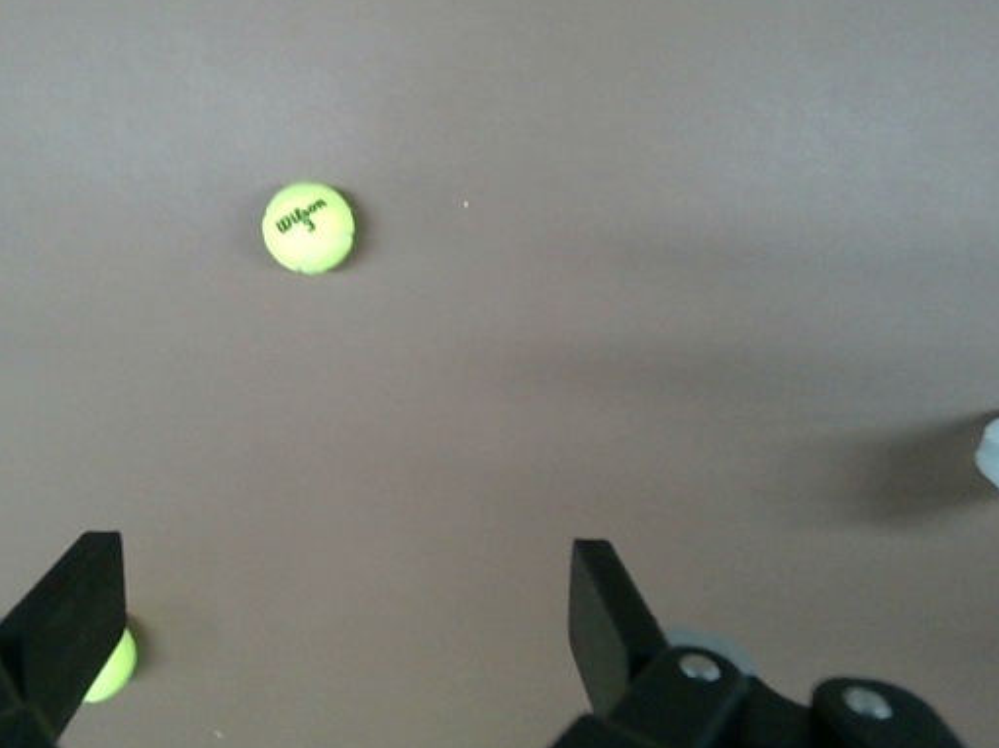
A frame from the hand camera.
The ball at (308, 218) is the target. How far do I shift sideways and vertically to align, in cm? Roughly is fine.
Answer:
left: 5 cm; up: 8 cm
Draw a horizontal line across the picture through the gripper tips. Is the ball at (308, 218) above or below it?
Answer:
above
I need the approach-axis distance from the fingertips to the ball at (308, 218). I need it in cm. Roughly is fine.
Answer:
about 40 cm
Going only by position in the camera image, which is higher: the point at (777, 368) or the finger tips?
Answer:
the point at (777, 368)
